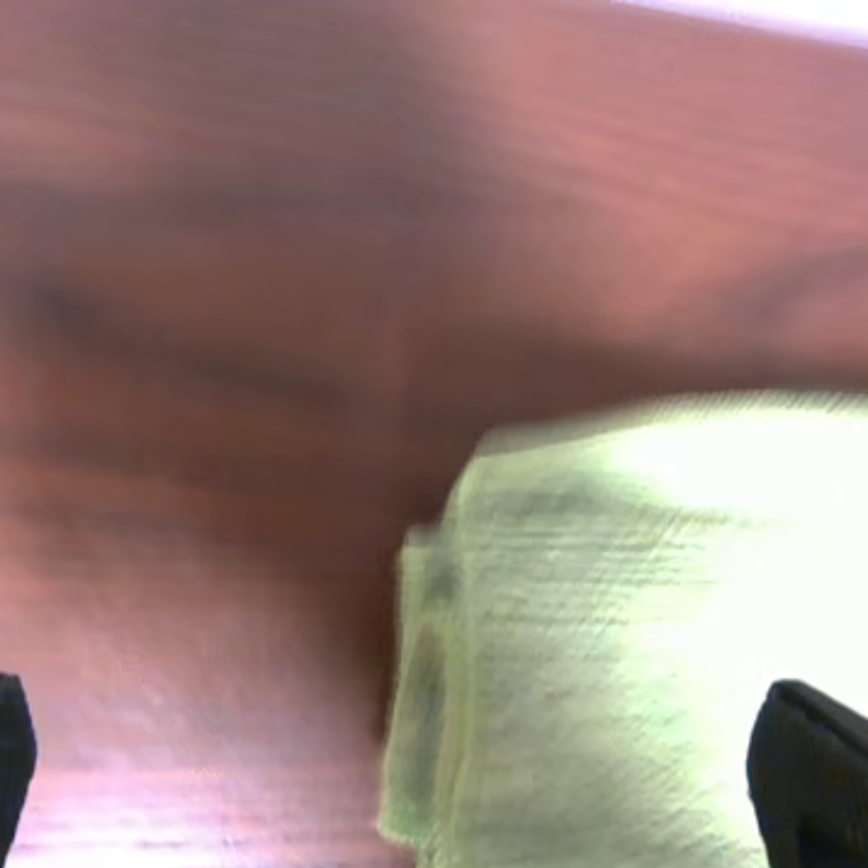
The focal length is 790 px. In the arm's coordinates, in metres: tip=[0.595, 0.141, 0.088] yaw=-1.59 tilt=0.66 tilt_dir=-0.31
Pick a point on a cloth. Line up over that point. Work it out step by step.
Cloth: at (730, 635)
Spot straight below the gripper: (288, 645)
Offset right in the picture ≈ 0.095 m
Offset up in the picture ≈ 0.004 m
Picture right, in the arm's axes = (cos(yaw), sin(yaw)) = (cos(-1.59), sin(-1.59)) = (-0.019, -1.000)
Picture up, in the arm's axes = (-sin(yaw), cos(yaw)) = (1.000, -0.019)
Move = offset right × picture right + offset up × picture up = 0.095 × (-0.019, -1.000) + 0.004 × (1.000, -0.019) = (0.002, -0.095) m
New position = tip + move = (0.595, 0.141) + (0.002, -0.095) = (0.597, 0.046) m
Length of the move = √(0.002² + (-0.095)²) = 0.095 m
Lined up before moving (within 0.02 m)? 0.095 ≥ 0.02, so no
